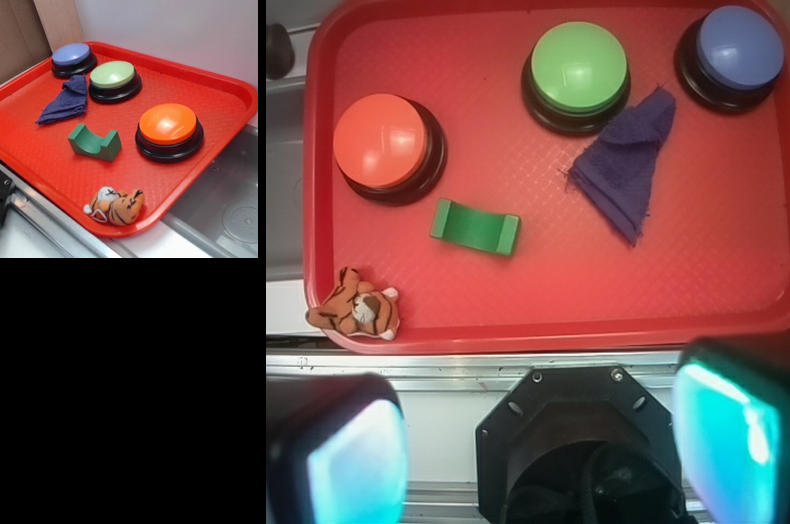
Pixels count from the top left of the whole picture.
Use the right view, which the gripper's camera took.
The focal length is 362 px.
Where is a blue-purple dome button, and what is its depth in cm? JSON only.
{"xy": [737, 51], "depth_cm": 26.6}
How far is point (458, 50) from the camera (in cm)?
29.5
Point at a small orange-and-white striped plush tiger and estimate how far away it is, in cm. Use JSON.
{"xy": [356, 306], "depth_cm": 25.9}
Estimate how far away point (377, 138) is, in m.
0.256
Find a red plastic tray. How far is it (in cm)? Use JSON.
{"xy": [735, 273], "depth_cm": 29.0}
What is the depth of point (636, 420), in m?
0.260
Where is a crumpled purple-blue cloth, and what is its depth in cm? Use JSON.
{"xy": [632, 165], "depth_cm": 27.8}
